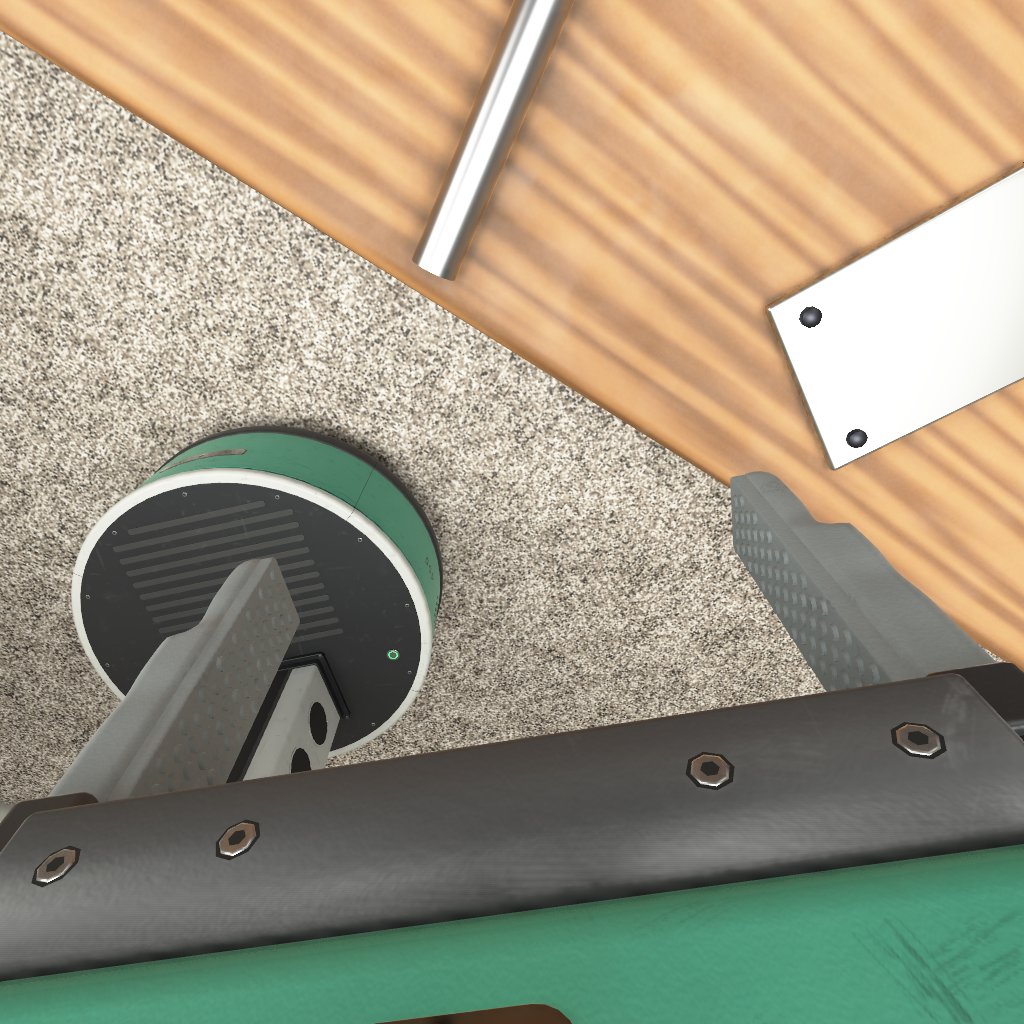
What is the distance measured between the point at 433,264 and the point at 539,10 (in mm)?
123

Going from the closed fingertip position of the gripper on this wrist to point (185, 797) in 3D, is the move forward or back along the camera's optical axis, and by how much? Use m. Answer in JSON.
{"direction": "back", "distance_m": 0.086}

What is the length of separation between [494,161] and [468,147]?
1.4 cm

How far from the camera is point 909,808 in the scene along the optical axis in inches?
2.37

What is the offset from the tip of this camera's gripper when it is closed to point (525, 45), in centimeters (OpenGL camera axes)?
(0.8, 22.9, -14.8)

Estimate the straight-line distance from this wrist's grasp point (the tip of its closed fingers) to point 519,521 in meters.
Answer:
1.129

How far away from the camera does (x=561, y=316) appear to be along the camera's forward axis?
1.289 feet

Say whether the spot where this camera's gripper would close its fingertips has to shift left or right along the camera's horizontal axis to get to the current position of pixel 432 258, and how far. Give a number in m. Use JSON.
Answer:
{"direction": "left", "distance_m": 0.041}

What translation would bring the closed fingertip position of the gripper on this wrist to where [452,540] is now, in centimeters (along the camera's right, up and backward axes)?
(-11.6, -4.6, -114.7)

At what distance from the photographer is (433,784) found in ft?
0.239

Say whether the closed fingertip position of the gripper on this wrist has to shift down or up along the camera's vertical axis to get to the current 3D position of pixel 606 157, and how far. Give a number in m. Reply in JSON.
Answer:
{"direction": "up", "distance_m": 0.200}

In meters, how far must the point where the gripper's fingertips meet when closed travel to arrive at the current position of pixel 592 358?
0.265

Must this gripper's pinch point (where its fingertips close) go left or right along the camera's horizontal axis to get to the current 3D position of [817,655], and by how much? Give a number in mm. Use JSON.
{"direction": "right", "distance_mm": 56}

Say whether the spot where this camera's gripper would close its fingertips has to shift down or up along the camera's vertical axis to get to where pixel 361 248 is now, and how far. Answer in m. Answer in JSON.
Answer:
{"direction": "up", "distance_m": 0.159}

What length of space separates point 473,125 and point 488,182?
0.086 ft

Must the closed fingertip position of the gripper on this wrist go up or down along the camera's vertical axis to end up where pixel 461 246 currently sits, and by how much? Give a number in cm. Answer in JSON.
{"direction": "up", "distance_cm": 15.2}

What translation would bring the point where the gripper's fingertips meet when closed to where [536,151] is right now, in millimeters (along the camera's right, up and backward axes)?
(15, 202, -190)

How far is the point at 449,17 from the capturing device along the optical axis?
1.080 ft

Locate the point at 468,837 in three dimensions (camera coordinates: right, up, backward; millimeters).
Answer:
(-4, -32, -66)

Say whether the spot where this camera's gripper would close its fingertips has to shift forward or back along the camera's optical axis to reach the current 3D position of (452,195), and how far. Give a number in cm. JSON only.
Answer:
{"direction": "forward", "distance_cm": 17.7}
